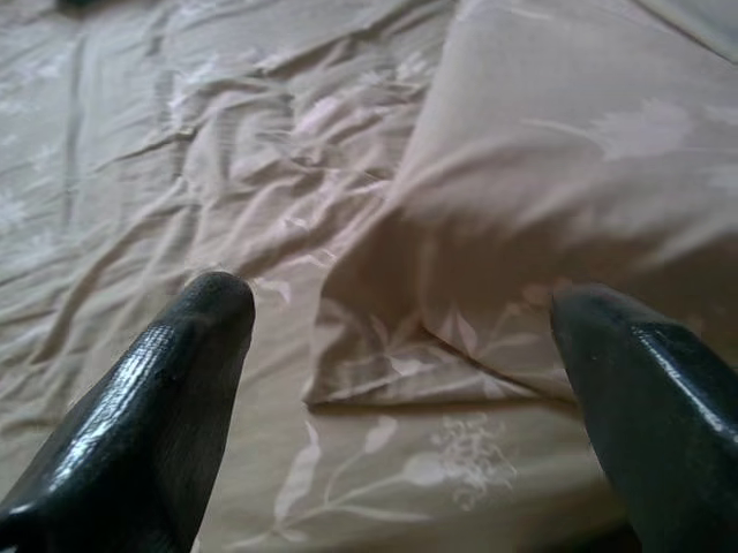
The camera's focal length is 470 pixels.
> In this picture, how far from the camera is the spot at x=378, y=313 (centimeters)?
35.3 centimeters.
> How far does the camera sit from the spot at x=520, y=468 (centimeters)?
30.3 centimeters.
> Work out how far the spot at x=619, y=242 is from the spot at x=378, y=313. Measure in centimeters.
17.0 centimeters.
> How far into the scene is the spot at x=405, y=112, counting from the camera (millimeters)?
526 millimeters.
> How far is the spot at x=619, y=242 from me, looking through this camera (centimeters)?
25.9 centimeters.
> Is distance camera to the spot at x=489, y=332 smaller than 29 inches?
Yep.
